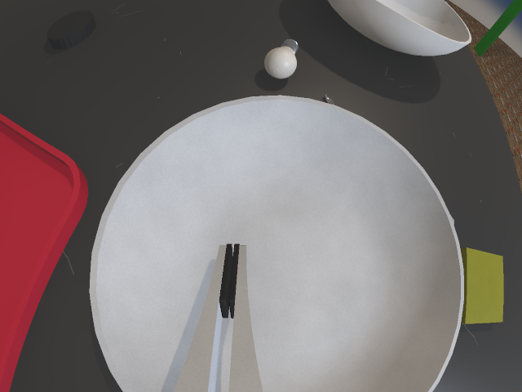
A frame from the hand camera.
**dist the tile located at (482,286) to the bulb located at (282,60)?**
20.8 centimeters

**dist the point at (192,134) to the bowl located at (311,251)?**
8.1 centimeters

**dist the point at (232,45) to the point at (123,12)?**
11.9 centimeters

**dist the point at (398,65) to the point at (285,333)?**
25.0 centimeters

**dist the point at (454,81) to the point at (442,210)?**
21.9 centimeters

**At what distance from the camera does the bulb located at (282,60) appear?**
16.1 centimeters

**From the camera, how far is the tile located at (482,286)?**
13.7 centimeters

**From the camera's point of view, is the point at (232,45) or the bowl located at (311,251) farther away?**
the point at (232,45)

